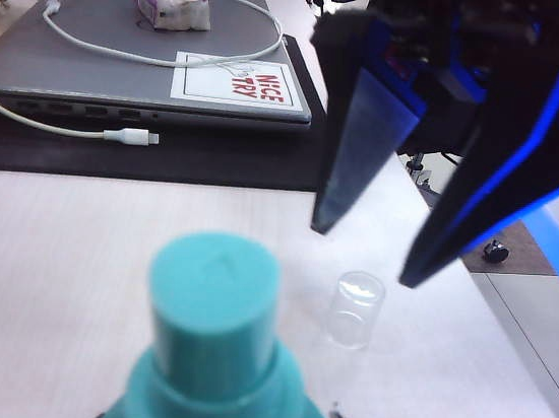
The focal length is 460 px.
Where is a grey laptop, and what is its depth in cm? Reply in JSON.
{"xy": [33, 71], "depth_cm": 30.0}
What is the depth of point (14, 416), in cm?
15.0
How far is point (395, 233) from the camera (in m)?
0.257
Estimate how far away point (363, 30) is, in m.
0.173
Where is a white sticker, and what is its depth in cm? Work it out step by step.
Position in the image: (247, 83)
Edges: (174, 75), (295, 88)
Size in the image = √((295 − 174)² + (88 − 75)²) = 122 px
True size ≈ 8.7 cm
Distance from the camera = focal length × true size / size in the image = 460 × 8.7 / 122 = 32.8 cm
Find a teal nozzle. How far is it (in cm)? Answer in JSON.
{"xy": [212, 411], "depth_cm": 6.8}
